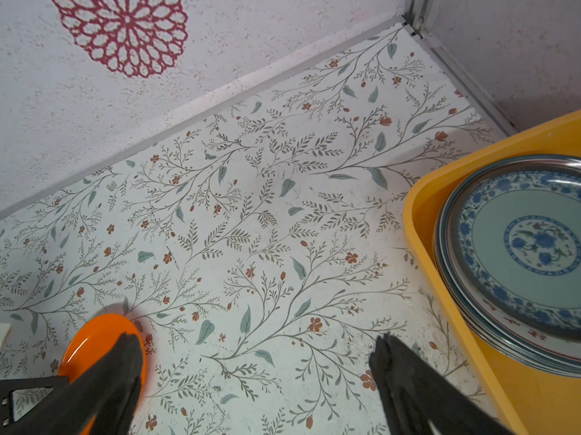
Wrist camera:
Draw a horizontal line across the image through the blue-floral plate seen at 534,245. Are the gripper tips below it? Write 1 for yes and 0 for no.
1

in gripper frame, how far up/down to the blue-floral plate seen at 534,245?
down 42 mm

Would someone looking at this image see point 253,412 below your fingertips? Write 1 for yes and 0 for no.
1

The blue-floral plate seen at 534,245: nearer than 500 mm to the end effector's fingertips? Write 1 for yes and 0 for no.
1

